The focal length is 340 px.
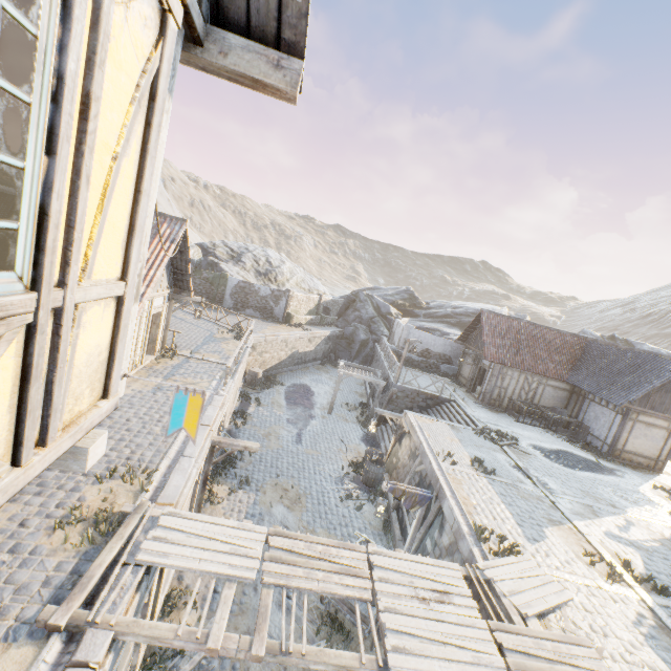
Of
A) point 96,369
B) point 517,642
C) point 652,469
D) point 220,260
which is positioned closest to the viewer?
point 96,369

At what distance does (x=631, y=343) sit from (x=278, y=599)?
41521 millimetres

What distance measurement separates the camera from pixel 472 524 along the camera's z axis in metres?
9.10

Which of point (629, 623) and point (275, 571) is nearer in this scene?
point (275, 571)

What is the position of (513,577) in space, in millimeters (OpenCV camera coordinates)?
(3929, 5343, 7418)

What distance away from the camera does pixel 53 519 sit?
240 inches

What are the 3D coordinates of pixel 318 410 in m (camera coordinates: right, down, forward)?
(-1.15, 5.00, 22.38)

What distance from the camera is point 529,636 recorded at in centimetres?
605

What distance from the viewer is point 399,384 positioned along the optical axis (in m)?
21.5

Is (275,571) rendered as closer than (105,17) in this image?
No

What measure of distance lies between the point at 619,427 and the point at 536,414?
12.4ft

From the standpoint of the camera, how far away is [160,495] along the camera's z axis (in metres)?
7.12

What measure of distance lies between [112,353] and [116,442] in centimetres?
765

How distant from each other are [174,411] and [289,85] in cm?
300

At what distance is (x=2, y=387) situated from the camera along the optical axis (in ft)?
5.17

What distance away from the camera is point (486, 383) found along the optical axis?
72.5 ft

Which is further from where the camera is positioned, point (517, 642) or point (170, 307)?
point (170, 307)

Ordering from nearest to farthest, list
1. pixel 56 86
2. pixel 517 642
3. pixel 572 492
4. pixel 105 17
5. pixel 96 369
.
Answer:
pixel 56 86 < pixel 105 17 < pixel 96 369 < pixel 517 642 < pixel 572 492

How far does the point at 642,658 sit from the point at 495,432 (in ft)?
35.4

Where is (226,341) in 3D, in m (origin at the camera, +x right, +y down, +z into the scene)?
(-6.66, 0.35, 20.58)

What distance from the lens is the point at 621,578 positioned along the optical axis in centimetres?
871

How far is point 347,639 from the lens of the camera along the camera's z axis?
28.4 ft

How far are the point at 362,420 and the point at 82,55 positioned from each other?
22408 millimetres
